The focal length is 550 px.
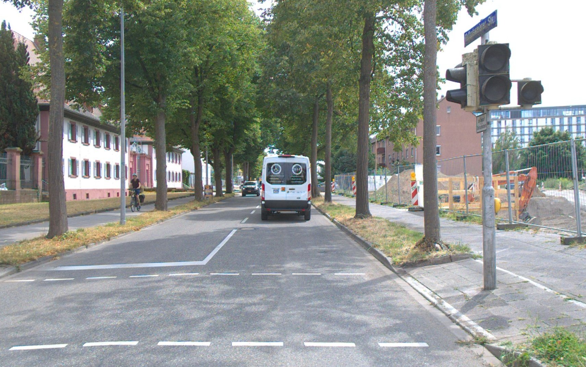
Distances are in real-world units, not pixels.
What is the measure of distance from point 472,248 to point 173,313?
639 cm

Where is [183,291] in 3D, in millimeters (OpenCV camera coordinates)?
(-1572, 1478, 7978)

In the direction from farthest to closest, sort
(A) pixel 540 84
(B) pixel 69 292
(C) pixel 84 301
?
(B) pixel 69 292, (C) pixel 84 301, (A) pixel 540 84

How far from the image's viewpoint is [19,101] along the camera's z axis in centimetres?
3934

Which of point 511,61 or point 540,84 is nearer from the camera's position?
point 540,84

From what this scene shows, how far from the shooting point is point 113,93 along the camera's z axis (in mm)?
26561

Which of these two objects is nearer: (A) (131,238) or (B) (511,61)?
(B) (511,61)

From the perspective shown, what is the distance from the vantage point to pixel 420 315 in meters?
6.48

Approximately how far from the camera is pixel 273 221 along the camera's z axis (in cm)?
2217

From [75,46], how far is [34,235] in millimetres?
5816

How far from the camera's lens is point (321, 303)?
23.9 ft

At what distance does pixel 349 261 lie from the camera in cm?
1098

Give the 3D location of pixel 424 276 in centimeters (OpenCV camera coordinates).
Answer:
(210, 141, 880)

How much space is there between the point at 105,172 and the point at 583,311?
55670 millimetres

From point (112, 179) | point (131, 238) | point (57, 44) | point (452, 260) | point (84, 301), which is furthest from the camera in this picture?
point (112, 179)

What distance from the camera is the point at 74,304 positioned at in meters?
7.42

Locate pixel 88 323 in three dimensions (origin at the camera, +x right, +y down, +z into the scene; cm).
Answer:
(-229, 149, 620)

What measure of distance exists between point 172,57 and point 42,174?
868 inches

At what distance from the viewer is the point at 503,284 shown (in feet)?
24.5

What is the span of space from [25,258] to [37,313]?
4786mm

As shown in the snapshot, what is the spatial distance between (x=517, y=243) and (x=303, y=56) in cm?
928

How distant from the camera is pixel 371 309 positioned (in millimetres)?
6871
